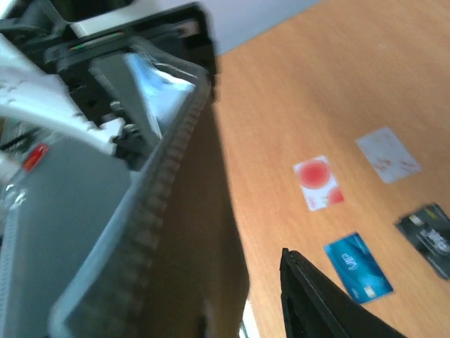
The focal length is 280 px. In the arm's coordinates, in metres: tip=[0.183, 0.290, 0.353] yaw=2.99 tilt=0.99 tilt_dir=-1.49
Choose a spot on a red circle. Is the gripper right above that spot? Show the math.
Red circle: pixel (317, 184)
Going straight down, the gripper lands at: (309, 303)
Offset right in the image: about 0.036 m
Offset up in the image: about 0.173 m
Image right, in the arm's axes = (cos(yaw), sin(yaw)) = (cos(2.99), sin(2.99)) = (-0.989, 0.151)
Image up, in the arm's axes = (-sin(yaw), cos(yaw)) = (-0.151, -0.989)
Move = offset right * image right + offset up * image up = 0.036 * (-0.989, 0.151) + 0.173 * (-0.151, -0.989) = (-0.062, -0.166) m
Goal = tip + move = (0.183, 0.290) + (-0.062, -0.166) = (0.121, 0.124) m
Distance to move = sqrt((-0.062)^2 + (-0.166)^2) = 0.177 m
Lined up (within 0.02 m)? 0.177 >= 0.02, so no
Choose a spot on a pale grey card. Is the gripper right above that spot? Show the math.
Pale grey card: pixel (387, 155)
Going straight down, the gripper lands at: (309, 303)
Offset right in the image: about 0.146 m
Offset up in the image: about 0.204 m
Image right, in the arm's axes = (cos(yaw), sin(yaw)) = (cos(2.99), sin(2.99)) = (-0.989, 0.151)
Image up, in the arm's axes = (-sin(yaw), cos(yaw)) = (-0.151, -0.989)
Move = offset right * image right + offset up * image up = 0.146 * (-0.989, 0.151) + 0.204 * (-0.151, -0.989) = (-0.175, -0.180) m
Goal = tip + move = (0.183, 0.290) + (-0.175, -0.180) = (0.008, 0.110) m
Distance to move = sqrt((-0.175)^2 + (-0.180)^2) = 0.251 m
Lined up (within 0.02 m)? 0.251 >= 0.02, so no
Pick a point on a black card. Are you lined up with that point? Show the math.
Black card: pixel (429, 236)
Going straight down, the gripper lands at: (309, 303)
Offset right in the image: about 0.164 m
Offset up in the image: about 0.077 m
Image right, in the arm's axes = (cos(yaw), sin(yaw)) = (cos(2.99), sin(2.99)) = (-0.989, 0.151)
Image up, in the arm's axes = (-sin(yaw), cos(yaw)) = (-0.151, -0.989)
Move = offset right * image right + offset up * image up = 0.164 * (-0.989, 0.151) + 0.077 * (-0.151, -0.989) = (-0.174, -0.051) m
Goal = tip + move = (0.183, 0.290) + (-0.174, -0.051) = (0.009, 0.239) m
Distance to move = sqrt((-0.174)^2 + (-0.051)^2) = 0.181 m
Lined up (within 0.02 m)? 0.181 >= 0.02, so no
